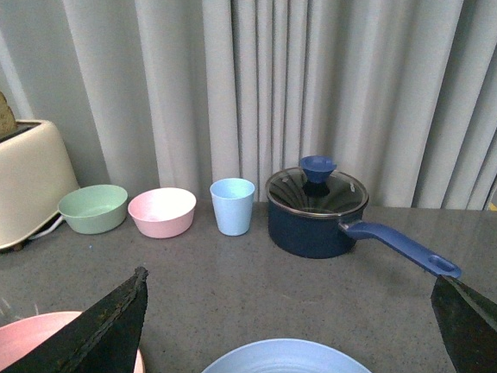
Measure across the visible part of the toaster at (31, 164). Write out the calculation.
True size ≈ 20.7 cm
Edge pixels: (31, 121), (31, 235)
Size in the image = 235 - 121 = 114 px
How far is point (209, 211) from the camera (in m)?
0.687
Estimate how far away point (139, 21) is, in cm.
53.5
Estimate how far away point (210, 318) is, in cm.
44.3
